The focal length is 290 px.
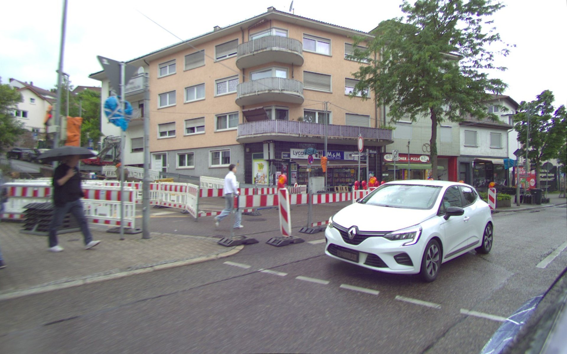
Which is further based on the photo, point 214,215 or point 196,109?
point 196,109

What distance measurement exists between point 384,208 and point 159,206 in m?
10.3

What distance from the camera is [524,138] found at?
2272 centimetres

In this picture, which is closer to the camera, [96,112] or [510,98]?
[96,112]

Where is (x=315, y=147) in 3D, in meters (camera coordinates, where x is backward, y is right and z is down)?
(-18.37, 2.23, -1.56)

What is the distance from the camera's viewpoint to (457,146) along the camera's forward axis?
1086 inches

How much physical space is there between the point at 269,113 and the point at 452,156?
1880 centimetres

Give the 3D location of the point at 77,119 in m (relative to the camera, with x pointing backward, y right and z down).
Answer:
(-7.47, -5.15, -1.34)

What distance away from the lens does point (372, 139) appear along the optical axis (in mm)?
22449

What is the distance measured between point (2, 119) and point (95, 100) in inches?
486

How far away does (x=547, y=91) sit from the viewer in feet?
68.3

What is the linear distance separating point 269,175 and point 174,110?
11.5 m

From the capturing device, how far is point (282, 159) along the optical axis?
20833mm

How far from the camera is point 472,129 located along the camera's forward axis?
29.0 meters

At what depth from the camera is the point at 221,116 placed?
931 inches

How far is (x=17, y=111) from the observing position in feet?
180

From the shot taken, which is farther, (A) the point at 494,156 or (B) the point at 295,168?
(A) the point at 494,156

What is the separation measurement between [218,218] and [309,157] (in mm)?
11367

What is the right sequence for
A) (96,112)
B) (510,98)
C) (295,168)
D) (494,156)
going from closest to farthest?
1. (295,168)
2. (494,156)
3. (96,112)
4. (510,98)

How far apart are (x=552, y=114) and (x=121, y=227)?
26.7m

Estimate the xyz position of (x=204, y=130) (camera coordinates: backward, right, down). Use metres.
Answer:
(-24.24, -6.21, -3.40)

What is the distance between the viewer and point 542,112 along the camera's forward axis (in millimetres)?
21433

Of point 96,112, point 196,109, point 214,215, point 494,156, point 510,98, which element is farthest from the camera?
point 510,98
